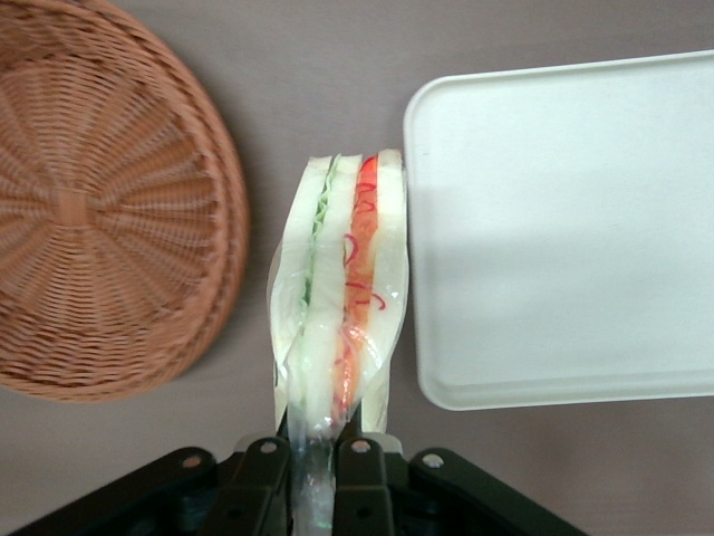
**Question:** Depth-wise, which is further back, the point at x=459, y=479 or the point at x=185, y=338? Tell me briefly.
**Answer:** The point at x=185, y=338, it's more distant.

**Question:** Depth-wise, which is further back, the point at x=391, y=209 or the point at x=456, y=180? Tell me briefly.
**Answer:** The point at x=456, y=180, it's more distant.

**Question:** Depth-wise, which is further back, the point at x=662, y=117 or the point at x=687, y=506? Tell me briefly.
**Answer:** The point at x=687, y=506, it's more distant.

